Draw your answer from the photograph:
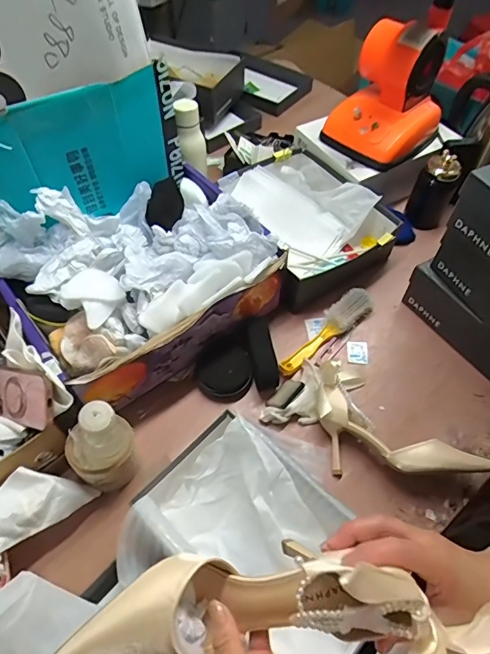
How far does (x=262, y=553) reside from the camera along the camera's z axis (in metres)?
0.55

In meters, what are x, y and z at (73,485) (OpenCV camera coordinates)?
(-0.235, 0.217, 0.603)

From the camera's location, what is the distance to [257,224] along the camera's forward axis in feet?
2.42

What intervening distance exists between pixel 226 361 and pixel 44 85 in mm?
471

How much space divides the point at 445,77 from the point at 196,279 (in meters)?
0.87

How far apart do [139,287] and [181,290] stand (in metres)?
0.06

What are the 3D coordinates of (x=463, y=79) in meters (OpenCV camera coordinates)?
(0.525, -0.594, 1.057)

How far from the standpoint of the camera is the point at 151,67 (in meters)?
0.65

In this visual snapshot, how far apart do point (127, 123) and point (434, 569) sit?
695 millimetres

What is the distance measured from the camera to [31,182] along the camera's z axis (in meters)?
0.66

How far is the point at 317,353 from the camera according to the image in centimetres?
78.0

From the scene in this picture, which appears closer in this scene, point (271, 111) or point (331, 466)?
point (331, 466)

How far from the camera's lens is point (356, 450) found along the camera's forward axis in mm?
673

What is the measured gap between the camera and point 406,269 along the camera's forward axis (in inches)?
34.24

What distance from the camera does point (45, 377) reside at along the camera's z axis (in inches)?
22.13

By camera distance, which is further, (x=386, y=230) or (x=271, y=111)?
(x=271, y=111)

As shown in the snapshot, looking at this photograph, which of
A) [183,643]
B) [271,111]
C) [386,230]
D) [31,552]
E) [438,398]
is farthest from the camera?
[271,111]

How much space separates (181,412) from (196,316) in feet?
0.54

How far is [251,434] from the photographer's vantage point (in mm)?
560

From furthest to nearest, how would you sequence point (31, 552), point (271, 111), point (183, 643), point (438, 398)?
point (271, 111)
point (438, 398)
point (31, 552)
point (183, 643)

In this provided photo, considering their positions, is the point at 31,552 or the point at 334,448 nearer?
the point at 31,552

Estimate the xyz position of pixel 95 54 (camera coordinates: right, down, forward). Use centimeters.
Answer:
(-20.2, -36.9, 59.5)

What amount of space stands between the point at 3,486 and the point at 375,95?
939 millimetres
